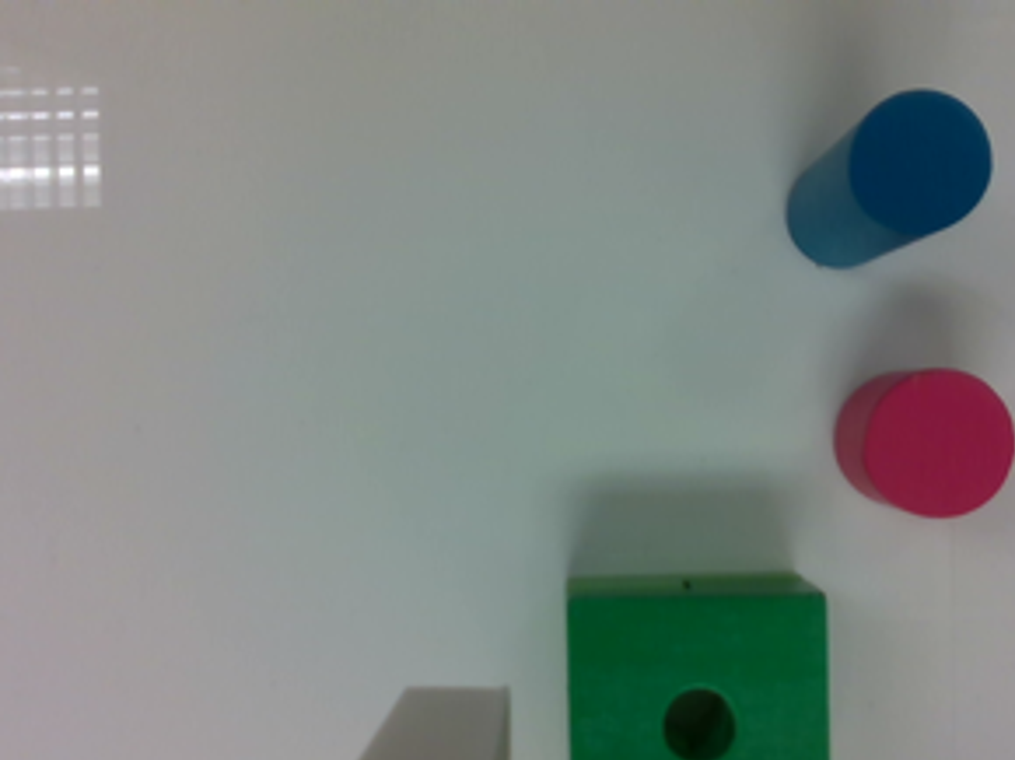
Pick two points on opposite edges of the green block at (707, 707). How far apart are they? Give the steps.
Actual size ≈ 5.9 cm
Edges: (572, 707), (827, 707)
Apparent size = 827 − 572 = 255 px
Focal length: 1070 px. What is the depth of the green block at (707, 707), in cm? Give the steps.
Distance from the camera = focal length × actual size / apparent size = 1070 × 5.9 / 255 = 24.8 cm
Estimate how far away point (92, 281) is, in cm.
27.3
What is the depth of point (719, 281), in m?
0.274
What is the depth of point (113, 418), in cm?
27.4
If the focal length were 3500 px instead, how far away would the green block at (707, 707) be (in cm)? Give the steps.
Distance from the camera = focal length × actual size / apparent size = 3500 × 5.9 / 255 = 81.0 cm
